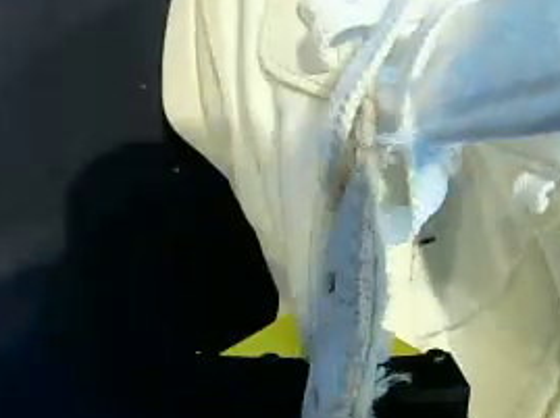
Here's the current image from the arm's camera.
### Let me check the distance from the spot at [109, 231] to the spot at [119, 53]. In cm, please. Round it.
8 cm

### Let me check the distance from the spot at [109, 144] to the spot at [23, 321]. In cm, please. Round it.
9 cm

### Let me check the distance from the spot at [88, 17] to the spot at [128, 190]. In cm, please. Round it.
9 cm

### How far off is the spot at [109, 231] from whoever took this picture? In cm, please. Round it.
18 cm

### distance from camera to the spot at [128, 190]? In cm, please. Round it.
18 cm

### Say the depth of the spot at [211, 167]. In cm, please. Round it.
19 cm

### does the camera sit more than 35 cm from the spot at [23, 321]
no

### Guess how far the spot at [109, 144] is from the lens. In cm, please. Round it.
18 cm

